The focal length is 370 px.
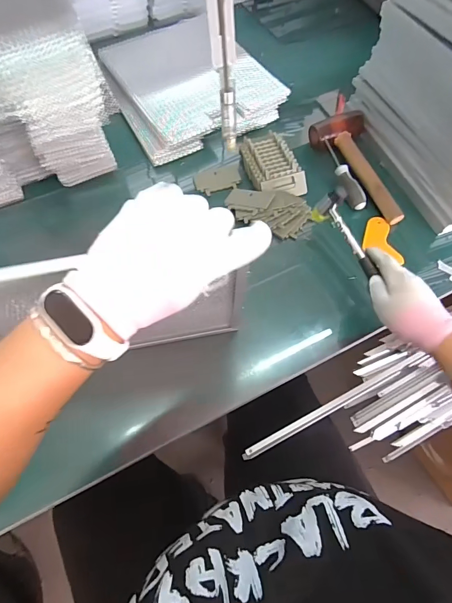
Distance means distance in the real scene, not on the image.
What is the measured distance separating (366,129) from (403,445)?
604 millimetres

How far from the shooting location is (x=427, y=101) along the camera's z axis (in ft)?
1.882

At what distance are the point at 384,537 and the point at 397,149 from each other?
0.631 metres

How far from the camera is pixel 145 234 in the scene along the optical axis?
0.282 m

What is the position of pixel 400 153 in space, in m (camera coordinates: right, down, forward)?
(0.314, -0.265, 0.666)

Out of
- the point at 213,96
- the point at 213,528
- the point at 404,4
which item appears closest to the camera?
the point at 213,528

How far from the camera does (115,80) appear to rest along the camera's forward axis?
77.3 centimetres

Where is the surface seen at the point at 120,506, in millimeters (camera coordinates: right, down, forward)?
(-191, 371, 671)

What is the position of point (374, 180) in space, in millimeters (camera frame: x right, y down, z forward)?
(272, -220, 678)

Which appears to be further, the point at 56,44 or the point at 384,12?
the point at 384,12

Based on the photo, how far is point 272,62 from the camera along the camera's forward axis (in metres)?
0.877

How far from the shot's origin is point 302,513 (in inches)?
11.79

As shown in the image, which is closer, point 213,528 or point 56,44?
point 213,528

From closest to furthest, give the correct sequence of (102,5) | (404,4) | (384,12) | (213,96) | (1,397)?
(1,397) < (404,4) < (384,12) < (213,96) < (102,5)

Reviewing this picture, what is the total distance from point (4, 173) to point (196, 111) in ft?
1.190

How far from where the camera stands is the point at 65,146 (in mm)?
618

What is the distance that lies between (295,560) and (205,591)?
68mm

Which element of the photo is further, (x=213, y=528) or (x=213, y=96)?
(x=213, y=96)

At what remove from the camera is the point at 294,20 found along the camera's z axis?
3.413 ft

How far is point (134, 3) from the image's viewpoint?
0.872 m

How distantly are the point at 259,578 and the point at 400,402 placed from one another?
0.517 metres

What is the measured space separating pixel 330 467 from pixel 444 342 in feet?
1.225

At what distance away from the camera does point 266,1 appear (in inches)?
38.52
